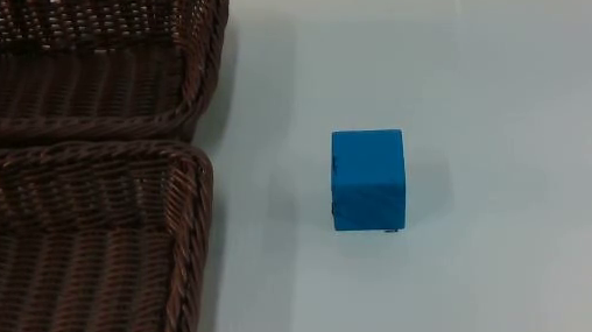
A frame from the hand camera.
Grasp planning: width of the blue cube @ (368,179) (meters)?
0.048 m

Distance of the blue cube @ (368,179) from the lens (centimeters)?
45.2 cm

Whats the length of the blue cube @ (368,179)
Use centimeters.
6.7 cm

